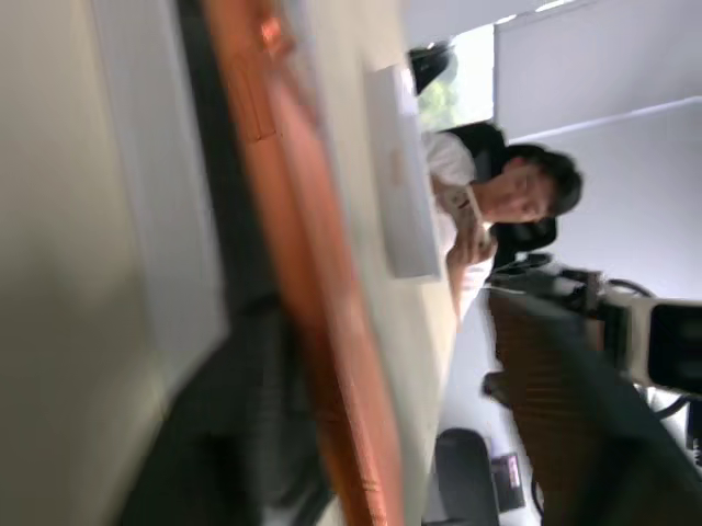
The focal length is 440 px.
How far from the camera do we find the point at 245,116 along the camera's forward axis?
0.297 feet

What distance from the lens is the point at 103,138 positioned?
9.0 centimetres

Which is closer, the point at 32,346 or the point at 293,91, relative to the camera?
the point at 32,346

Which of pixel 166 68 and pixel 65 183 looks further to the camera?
pixel 166 68

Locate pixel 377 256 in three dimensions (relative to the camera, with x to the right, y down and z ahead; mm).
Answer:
(21, -6, 327)

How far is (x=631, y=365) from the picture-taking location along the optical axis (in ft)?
0.72

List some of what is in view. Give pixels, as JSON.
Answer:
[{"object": "seated person", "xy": [516, 197]}]

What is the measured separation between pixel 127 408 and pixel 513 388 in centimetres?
7.7

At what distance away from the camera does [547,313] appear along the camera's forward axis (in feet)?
0.29

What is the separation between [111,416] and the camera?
8.0 cm

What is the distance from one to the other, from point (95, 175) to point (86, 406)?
0.147ft

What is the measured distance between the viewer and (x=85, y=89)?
8.8 cm

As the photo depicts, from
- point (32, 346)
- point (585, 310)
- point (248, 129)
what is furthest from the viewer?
point (585, 310)

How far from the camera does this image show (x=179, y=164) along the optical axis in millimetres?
104

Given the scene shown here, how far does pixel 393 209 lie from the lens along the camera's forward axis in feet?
1.15

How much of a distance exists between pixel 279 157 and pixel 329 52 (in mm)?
213

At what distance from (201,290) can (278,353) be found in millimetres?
32

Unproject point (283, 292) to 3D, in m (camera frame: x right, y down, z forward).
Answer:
(-0.014, 0.006, 0.089)
